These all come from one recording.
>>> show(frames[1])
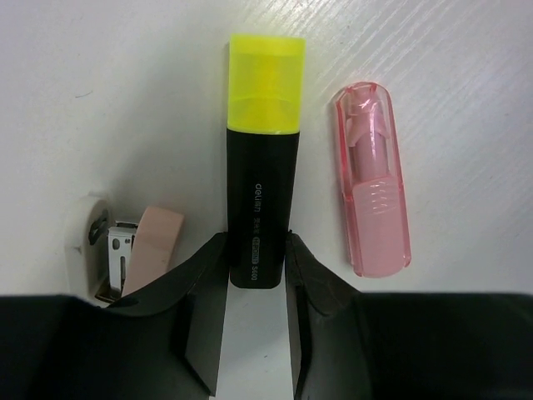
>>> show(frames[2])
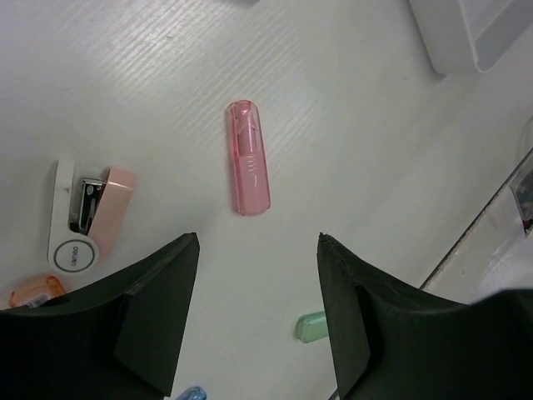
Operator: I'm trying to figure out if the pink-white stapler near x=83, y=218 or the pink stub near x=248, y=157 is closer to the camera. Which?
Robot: the pink-white stapler
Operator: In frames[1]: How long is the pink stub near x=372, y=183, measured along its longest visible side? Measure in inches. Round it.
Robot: 3 in
